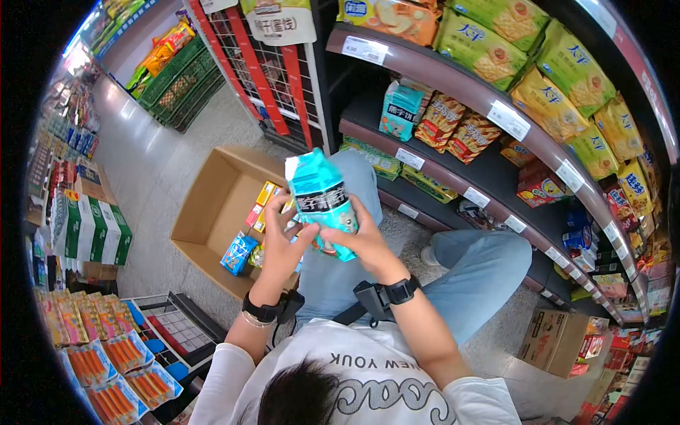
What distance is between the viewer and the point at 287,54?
0.343 m

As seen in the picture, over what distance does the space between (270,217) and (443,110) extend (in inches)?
17.93

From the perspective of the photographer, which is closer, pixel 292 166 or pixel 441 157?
pixel 292 166

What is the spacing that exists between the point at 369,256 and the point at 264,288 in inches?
6.60

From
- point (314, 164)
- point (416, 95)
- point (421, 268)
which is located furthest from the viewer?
point (421, 268)

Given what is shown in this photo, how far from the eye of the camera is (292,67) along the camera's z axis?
1.232 feet

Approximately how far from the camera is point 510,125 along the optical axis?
274 millimetres

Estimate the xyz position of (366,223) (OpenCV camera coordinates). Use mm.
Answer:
(17, 17, 332)

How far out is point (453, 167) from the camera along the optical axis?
57.1cm

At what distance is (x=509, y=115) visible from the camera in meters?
0.267

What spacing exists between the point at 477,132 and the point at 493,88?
20.2 cm

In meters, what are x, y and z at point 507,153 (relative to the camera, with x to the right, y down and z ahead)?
(0.485, -0.189, 0.558)

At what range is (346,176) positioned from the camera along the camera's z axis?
17.06 inches

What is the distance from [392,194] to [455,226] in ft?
0.927

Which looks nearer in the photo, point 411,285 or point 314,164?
point 314,164

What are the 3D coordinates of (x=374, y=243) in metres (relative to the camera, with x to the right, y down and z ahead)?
(0.029, 0.046, 0.321)

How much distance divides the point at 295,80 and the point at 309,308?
20.24 inches

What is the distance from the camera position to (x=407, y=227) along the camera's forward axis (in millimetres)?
930

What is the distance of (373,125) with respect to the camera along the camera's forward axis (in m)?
0.568

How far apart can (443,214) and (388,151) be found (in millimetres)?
376

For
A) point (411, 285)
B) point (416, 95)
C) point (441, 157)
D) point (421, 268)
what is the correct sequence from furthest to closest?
1. point (421, 268)
2. point (441, 157)
3. point (416, 95)
4. point (411, 285)

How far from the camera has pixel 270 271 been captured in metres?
0.303
